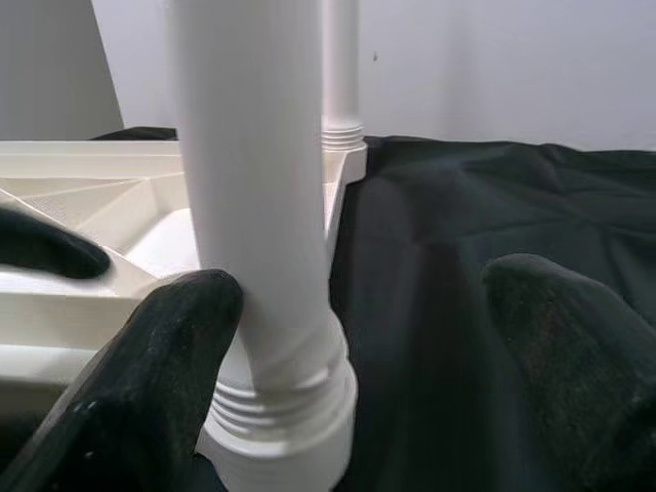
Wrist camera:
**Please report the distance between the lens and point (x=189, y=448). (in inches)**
about 2.7 in

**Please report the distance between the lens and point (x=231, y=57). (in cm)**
about 8.3 cm

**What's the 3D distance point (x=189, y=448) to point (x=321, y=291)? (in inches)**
about 2.2 in

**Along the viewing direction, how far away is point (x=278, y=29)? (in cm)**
about 8.5 cm

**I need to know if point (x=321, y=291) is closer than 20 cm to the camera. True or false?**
true

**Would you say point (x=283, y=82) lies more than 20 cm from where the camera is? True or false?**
false

